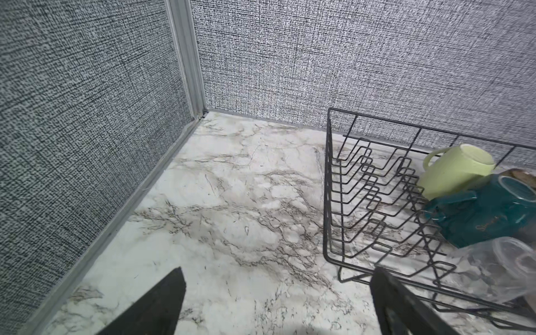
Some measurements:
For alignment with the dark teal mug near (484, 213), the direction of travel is right.
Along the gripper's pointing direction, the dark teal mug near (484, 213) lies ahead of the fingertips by 0.160 m.
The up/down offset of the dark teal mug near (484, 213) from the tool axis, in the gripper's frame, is 0.089 m down.
